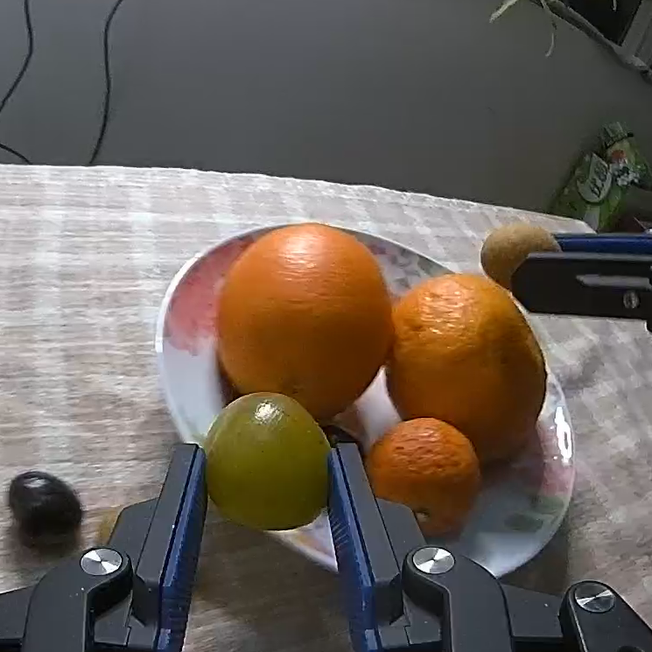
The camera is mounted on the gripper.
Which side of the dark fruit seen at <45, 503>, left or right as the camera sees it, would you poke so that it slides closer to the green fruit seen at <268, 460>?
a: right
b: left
b
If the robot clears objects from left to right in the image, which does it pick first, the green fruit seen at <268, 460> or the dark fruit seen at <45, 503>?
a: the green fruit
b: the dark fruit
b
